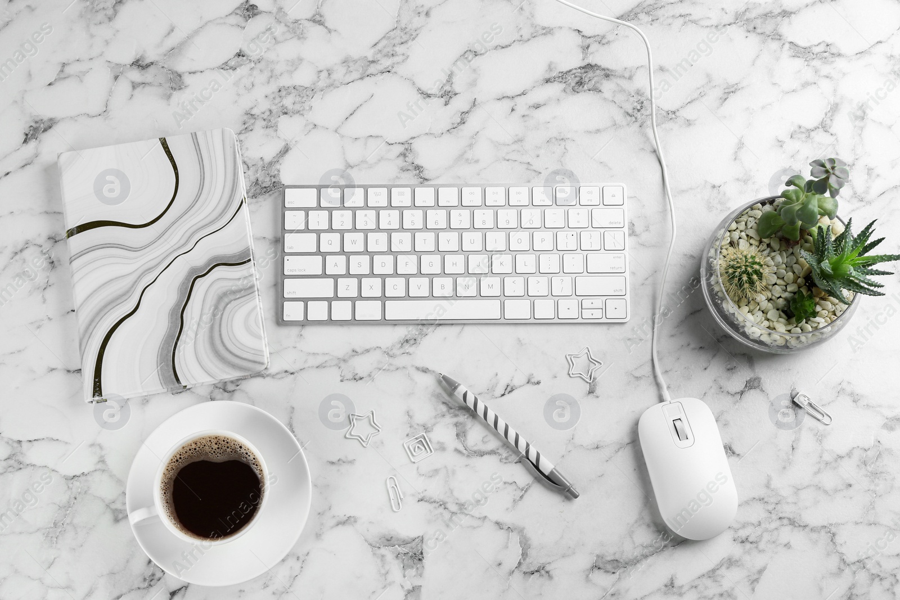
Width-wise, the glass plant pot comes in at 4.8 in.
To fit around the marble pattern notebook cover, the fingers should spread 5.8 in.
In reality, the white computer mouse is 2.5 in wide.
The longest measurement of the computer keyboard is around 11.2 in.
The physical width of the pen comes out to 0.4 in.
